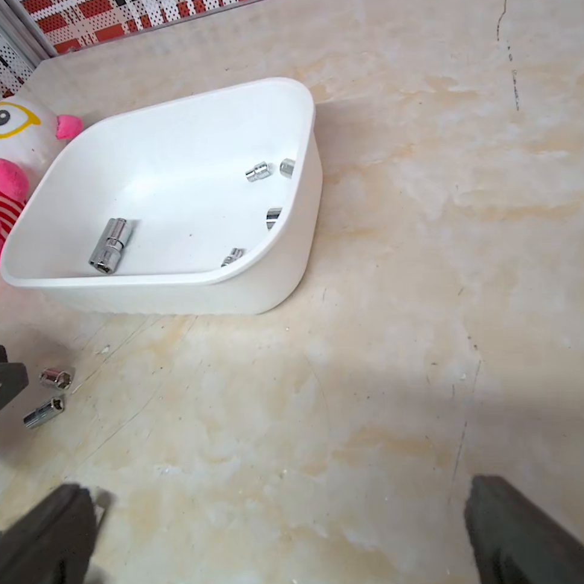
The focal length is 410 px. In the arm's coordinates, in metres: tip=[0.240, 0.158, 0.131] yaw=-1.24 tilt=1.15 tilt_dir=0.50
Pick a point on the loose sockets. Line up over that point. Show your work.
Loose sockets: pixel (54, 378)
Going straight down, the gripper lands at: (374, 565)
Offset right in the image: about -0.224 m
Offset up in the image: about 0.115 m
Image right, in the arm's axes = (cos(yaw), sin(yaw)) = (cos(-1.24), sin(-1.24)) = (0.325, -0.946)
Image up, in the arm's axes = (-sin(yaw), cos(yaw)) = (0.946, 0.325)
Move = offset right * image right + offset up * image up = -0.224 * (0.325, -0.946) + 0.115 * (0.946, 0.325) = (0.036, 0.249) m
New position = tip + move = (0.240, 0.158) + (0.036, 0.249) = (0.276, 0.407) m
Length of the move = sqrt(0.036^2 + 0.249^2) = 0.252 m
Lined up already (within 0.02 m)? 0.252 >= 0.02, so no
